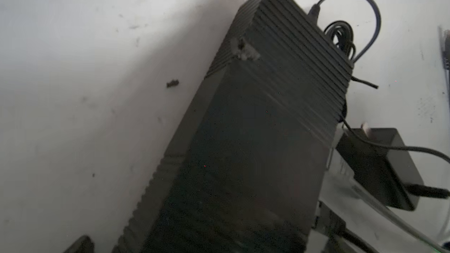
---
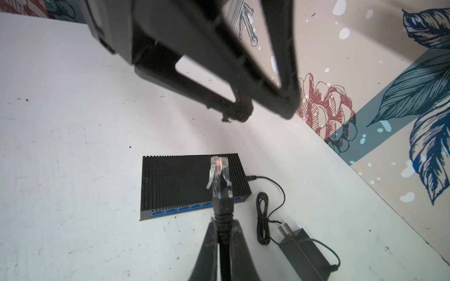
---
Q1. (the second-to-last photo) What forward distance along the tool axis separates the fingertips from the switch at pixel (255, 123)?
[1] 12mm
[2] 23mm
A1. [2] 23mm

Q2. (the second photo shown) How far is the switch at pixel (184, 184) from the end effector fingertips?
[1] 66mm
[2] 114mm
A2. [2] 114mm

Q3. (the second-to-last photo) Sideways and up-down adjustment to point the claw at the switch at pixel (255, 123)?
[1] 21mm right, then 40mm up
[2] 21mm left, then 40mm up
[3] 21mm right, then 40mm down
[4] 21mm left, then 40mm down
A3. [1] 21mm right, then 40mm up

